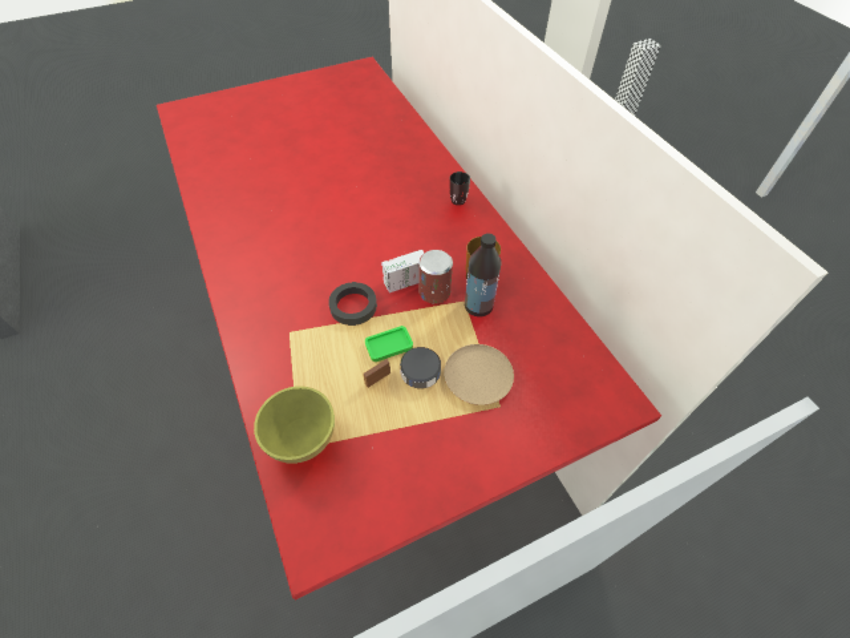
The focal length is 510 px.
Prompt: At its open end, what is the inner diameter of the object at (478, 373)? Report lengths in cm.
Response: 14 centimeters

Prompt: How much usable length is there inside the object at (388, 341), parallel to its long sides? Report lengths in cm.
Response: 9 centimeters

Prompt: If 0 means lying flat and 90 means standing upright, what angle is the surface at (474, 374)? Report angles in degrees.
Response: 0°

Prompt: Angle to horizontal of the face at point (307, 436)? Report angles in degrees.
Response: 0°

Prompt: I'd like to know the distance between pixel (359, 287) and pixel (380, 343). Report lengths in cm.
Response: 15 centimeters

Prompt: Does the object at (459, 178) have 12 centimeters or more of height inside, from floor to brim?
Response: no

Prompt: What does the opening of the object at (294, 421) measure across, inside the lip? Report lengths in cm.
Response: 14 centimeters

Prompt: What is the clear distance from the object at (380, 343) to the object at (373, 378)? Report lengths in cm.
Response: 3 centimeters

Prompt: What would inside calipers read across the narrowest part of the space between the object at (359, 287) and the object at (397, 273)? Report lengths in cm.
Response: 4 centimeters

